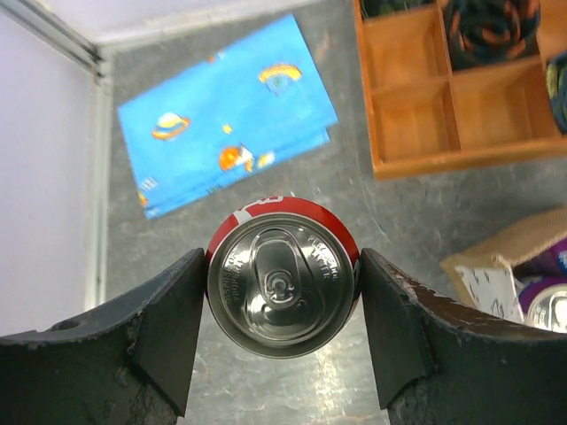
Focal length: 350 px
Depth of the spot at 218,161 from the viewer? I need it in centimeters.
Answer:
Approx. 45.1 cm.
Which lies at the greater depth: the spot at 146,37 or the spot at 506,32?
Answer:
The spot at 146,37.
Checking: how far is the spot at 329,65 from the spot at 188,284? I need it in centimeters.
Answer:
Approx. 40.1 cm.
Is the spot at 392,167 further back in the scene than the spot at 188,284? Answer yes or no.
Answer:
Yes.
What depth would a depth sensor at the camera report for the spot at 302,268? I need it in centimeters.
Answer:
Approx. 12.7 cm.
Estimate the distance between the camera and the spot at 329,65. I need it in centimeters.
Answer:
Approx. 44.3 cm.
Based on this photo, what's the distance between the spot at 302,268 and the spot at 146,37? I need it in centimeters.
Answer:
Approx. 54.6 cm.
